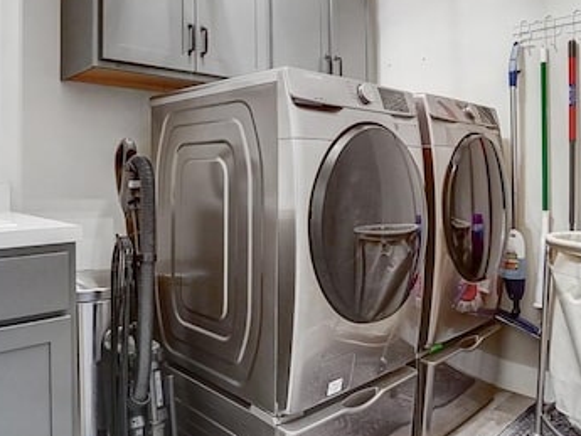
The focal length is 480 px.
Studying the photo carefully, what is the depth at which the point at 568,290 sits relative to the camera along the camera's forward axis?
6.49 feet

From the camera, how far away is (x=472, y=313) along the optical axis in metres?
2.51

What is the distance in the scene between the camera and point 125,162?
1543 millimetres

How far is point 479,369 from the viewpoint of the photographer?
2.65 metres

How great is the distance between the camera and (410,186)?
1.95m

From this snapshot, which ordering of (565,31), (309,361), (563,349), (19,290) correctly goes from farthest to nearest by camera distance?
(565,31), (563,349), (309,361), (19,290)

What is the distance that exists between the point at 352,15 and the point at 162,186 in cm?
164

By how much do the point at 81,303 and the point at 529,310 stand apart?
225cm

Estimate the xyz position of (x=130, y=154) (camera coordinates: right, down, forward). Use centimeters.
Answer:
(-55, -22, 157)

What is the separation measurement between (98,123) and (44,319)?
1.04 metres

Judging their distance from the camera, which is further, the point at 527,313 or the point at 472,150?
the point at 527,313

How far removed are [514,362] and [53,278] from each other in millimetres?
2502

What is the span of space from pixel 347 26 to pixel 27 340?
7.78ft

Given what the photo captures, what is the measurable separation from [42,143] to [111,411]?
3.53ft

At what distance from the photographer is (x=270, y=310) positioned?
5.15 ft

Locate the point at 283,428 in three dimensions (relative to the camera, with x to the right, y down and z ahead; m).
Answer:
(-0.04, 0.64, 1.58)

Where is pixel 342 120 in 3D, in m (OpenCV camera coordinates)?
(0.16, -0.33, 1.65)

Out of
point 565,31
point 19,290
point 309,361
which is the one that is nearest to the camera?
point 19,290

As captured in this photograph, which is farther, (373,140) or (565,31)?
(565,31)

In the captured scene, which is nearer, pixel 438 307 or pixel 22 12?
pixel 22 12

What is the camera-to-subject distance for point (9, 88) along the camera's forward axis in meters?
1.71

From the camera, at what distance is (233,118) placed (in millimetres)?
1618

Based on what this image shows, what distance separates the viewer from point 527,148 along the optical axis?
109 inches
